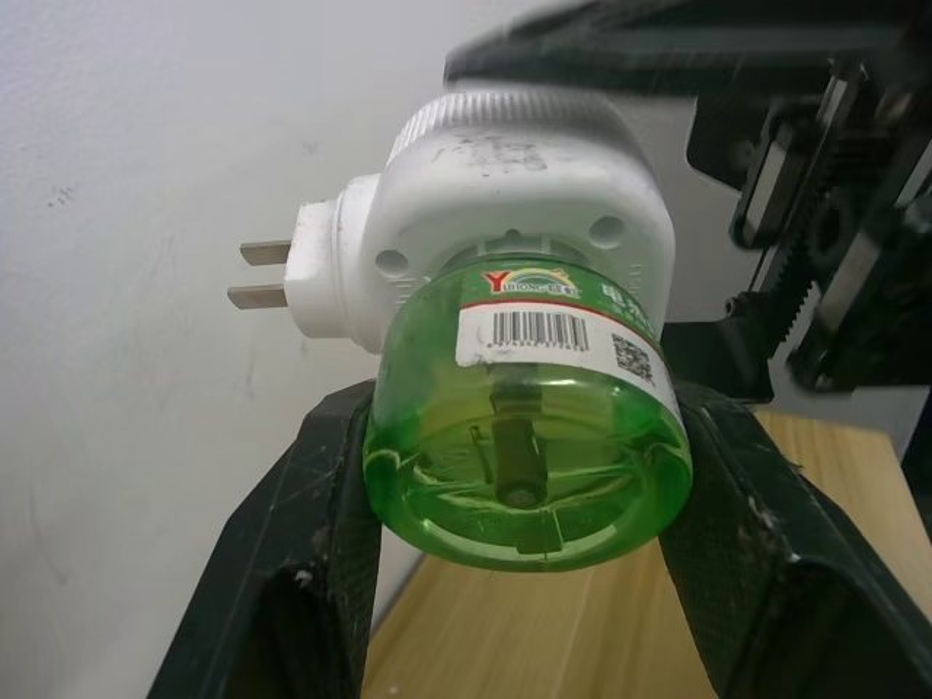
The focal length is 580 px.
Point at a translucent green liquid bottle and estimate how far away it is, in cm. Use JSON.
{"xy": [529, 450], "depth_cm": 6.7}
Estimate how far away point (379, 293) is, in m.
0.10
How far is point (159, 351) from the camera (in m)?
0.30
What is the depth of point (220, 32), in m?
0.29
